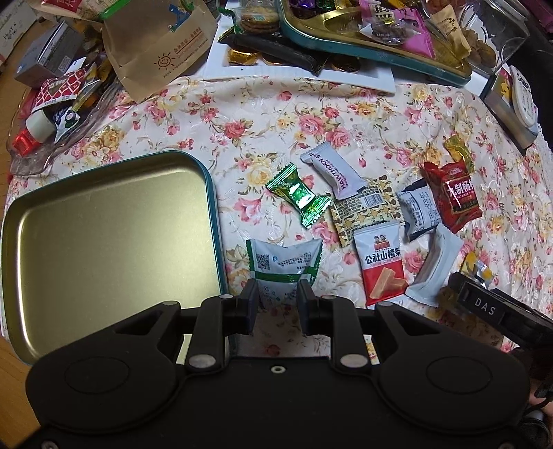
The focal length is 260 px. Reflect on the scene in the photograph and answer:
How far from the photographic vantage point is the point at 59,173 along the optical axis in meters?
0.217

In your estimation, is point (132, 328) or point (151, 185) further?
point (151, 185)

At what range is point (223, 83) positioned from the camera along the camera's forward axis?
0.765 feet

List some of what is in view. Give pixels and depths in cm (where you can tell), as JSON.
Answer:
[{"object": "red packet", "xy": [453, 197], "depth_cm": 21.9}, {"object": "empty gold tin tray", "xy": [103, 225], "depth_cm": 22.2}, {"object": "green candy", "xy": [298, 194], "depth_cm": 22.3}, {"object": "glass dish", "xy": [52, 152]}, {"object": "teal-rimmed tin", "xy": [380, 54], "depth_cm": 23.4}, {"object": "grey hawthorn packet", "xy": [331, 172], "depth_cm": 22.5}]

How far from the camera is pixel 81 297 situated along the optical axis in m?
0.206

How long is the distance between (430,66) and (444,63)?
0.041 meters

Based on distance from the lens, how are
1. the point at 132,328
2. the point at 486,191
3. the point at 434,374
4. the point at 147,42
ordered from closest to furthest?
the point at 434,374
the point at 132,328
the point at 147,42
the point at 486,191

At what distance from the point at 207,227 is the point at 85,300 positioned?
160mm

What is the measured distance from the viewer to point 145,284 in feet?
0.701

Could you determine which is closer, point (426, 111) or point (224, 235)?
point (224, 235)

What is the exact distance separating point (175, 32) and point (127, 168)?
0.163m

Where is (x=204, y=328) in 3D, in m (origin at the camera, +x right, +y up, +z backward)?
(-0.024, -0.034, -0.077)

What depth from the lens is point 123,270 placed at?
21.5 centimetres

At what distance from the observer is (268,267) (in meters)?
0.196

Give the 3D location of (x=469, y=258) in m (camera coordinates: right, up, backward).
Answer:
(0.212, -0.038, -0.228)

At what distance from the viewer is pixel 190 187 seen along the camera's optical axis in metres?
0.233

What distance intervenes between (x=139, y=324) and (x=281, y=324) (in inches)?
6.12

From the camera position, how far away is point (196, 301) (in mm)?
213
